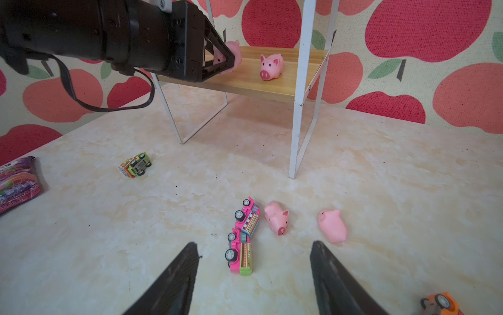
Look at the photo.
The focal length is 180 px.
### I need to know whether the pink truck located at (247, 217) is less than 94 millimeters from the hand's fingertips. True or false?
False

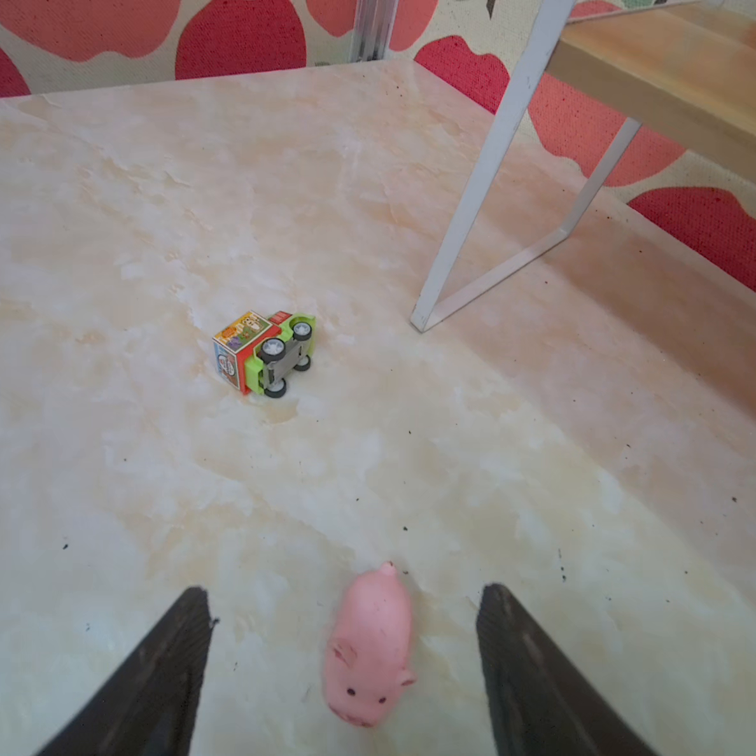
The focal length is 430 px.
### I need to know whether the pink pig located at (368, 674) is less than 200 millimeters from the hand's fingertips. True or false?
True

